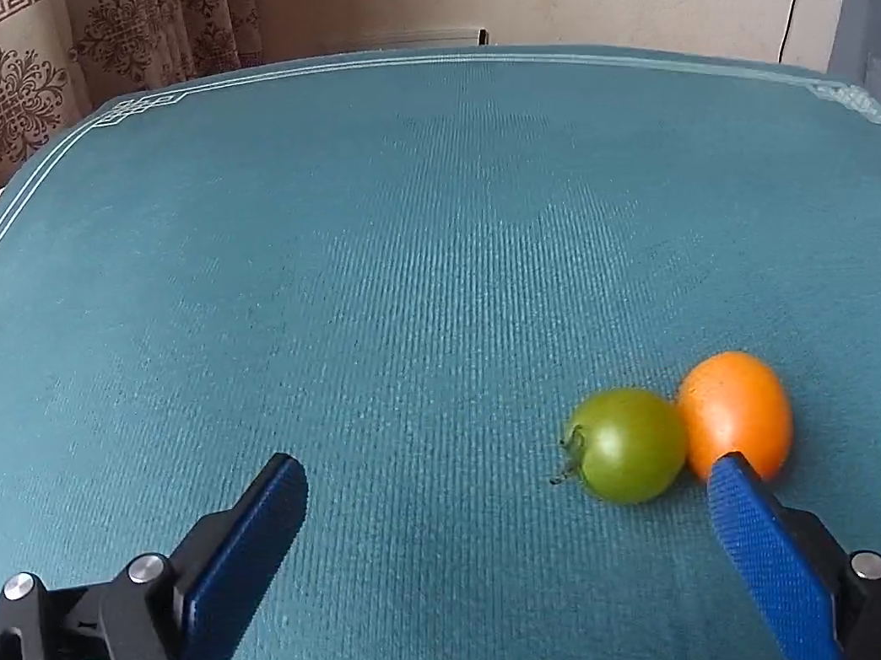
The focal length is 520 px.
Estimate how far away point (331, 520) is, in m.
0.140
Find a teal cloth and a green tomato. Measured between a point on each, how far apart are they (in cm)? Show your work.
Teal cloth: pixel (380, 271), depth: about 20.8 cm
Green tomato: pixel (624, 442), depth: about 13.4 cm
Gap across the image: about 9.8 cm
Depth gap = 20.8 - 13.4 = 7.4 cm
Total distance = sqrt(gap across the image^2 + depth gap^2) = sqrt(9.8^2 + 7.4^2) = 12.3 cm
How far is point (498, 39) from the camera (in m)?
1.247
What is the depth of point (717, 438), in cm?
13.7
